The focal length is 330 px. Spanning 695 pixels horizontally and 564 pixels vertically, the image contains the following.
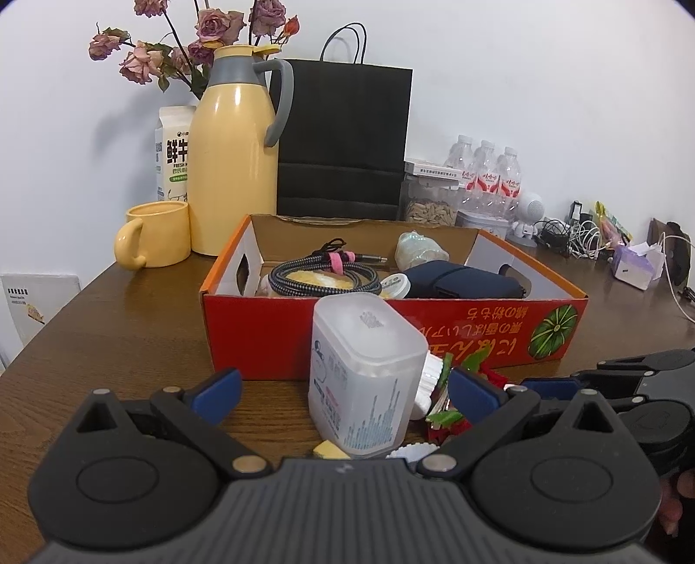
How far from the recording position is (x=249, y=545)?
0.037 metres

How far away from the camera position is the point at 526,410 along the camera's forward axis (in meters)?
0.079

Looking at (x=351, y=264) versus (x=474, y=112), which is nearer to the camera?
(x=351, y=264)

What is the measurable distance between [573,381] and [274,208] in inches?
17.22

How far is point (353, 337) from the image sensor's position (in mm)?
147

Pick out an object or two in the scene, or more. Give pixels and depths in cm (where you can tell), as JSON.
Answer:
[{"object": "yellow thermos", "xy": [234, 173], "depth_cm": 39.7}, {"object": "navy pouch", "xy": [464, 282], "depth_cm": 28.6}, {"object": "black paper bag", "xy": [342, 143], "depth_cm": 53.3}, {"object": "coiled cable", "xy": [323, 277]}, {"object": "box", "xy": [260, 334], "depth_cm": 20.4}, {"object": "frosted plastic container", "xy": [367, 377], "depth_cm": 13.3}]

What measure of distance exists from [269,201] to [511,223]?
0.570m

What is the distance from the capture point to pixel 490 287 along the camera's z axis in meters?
0.269

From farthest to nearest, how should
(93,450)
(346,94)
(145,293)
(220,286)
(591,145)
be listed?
(591,145)
(346,94)
(145,293)
(220,286)
(93,450)

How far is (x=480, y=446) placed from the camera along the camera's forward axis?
0.214ft

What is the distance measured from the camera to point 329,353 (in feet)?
0.503

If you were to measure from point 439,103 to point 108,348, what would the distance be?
28.76 inches

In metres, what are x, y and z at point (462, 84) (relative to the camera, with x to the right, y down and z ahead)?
(0.264, -0.462, 0.590)

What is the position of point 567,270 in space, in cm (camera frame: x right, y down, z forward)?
(46.5, -4.2, 56.5)

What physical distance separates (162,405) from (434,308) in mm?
177

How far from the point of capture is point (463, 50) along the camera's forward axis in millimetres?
551

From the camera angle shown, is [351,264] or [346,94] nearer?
[351,264]

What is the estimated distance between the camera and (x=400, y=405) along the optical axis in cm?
14.8
